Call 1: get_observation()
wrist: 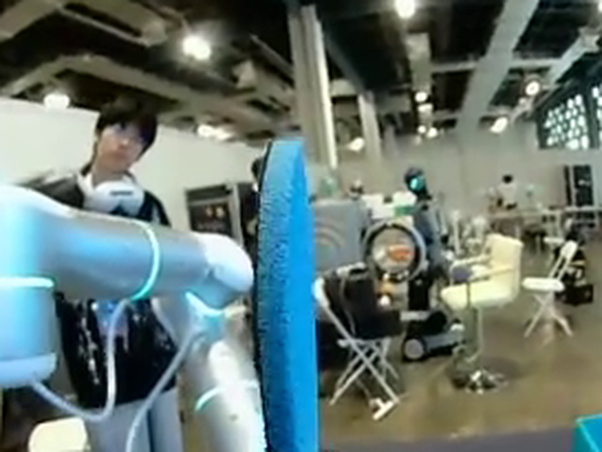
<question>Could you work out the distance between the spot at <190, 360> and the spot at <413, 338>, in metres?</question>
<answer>about 3.1 m</answer>
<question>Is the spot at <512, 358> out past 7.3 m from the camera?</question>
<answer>no</answer>
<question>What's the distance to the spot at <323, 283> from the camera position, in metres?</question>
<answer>about 3.0 m</answer>
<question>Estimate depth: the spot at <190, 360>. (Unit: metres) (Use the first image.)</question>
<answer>about 0.6 m</answer>
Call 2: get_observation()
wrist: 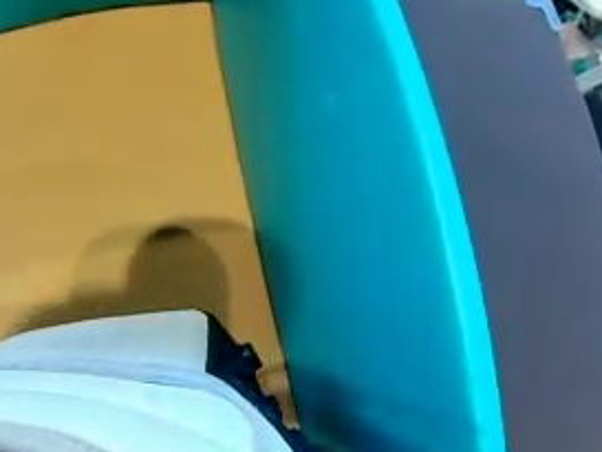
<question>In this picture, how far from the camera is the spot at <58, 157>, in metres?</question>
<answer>about 0.2 m</answer>
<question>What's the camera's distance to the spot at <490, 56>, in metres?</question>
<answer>about 0.3 m</answer>
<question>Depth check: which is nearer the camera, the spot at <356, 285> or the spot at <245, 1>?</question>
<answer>the spot at <356, 285></answer>
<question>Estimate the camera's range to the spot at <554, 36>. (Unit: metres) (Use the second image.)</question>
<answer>about 0.4 m</answer>
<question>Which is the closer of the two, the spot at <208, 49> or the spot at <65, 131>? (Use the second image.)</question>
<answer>the spot at <65, 131></answer>
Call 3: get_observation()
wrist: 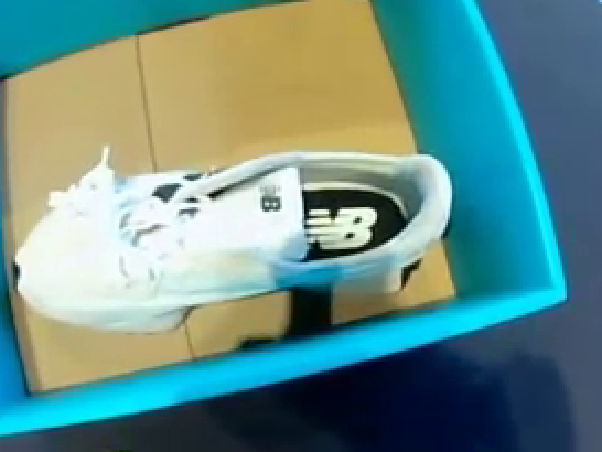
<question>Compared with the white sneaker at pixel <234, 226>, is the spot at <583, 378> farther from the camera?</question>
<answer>yes</answer>
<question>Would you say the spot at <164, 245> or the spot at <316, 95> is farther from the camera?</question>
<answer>the spot at <316, 95></answer>
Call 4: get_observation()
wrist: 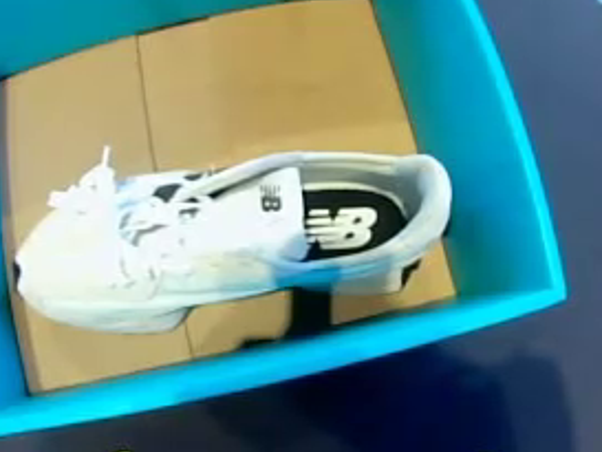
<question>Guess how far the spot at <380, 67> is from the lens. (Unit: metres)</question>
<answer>about 0.4 m</answer>
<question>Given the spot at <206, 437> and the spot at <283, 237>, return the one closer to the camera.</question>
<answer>the spot at <283, 237></answer>
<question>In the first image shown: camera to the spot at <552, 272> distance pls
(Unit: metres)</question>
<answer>about 4.0 m</answer>
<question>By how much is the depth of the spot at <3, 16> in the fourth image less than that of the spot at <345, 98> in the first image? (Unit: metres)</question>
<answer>7.0 m</answer>
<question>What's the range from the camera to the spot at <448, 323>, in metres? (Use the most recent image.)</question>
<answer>about 0.2 m</answer>
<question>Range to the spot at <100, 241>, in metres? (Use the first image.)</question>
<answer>about 0.5 m</answer>
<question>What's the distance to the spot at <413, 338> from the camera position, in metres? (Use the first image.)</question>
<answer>about 3.4 m</answer>
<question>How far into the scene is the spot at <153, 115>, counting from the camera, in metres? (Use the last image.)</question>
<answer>about 0.4 m</answer>
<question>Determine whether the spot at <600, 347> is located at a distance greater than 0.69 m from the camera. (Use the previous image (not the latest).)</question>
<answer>no</answer>
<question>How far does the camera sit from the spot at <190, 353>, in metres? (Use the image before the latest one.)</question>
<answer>about 0.3 m</answer>
